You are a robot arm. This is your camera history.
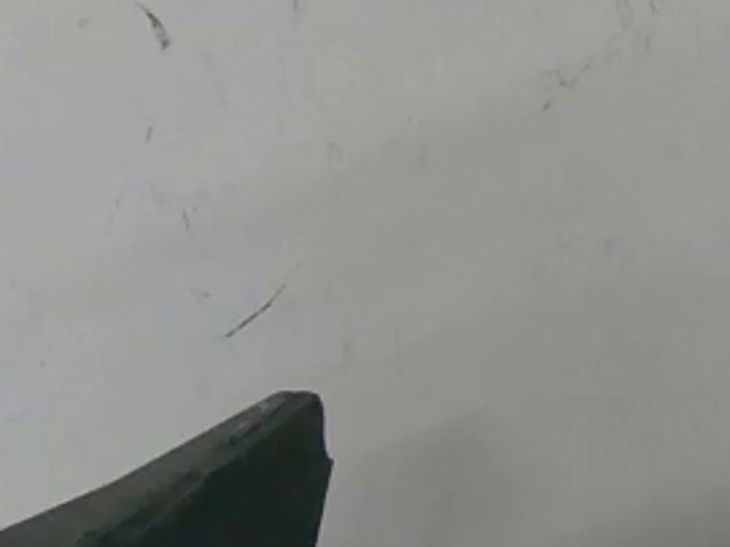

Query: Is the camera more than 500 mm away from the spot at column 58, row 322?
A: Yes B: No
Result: B: No
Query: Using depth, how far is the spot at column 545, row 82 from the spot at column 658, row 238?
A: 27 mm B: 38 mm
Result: B: 38 mm
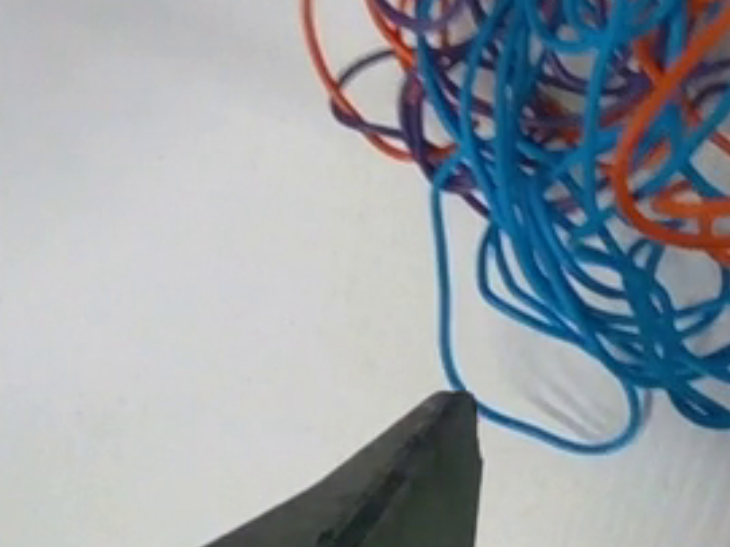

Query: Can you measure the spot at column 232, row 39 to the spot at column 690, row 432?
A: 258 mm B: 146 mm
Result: B: 146 mm
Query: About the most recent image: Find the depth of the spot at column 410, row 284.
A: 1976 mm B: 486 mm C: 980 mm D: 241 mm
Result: D: 241 mm
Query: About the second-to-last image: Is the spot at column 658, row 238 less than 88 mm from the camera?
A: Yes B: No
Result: B: No
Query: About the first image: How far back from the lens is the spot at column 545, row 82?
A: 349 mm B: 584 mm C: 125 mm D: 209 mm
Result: D: 209 mm
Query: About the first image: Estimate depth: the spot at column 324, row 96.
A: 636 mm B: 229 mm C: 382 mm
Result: B: 229 mm
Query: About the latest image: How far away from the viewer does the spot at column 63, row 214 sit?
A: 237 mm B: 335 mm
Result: B: 335 mm
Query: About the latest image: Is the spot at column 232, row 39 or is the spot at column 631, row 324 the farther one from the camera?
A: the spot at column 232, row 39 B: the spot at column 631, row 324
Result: A: the spot at column 232, row 39
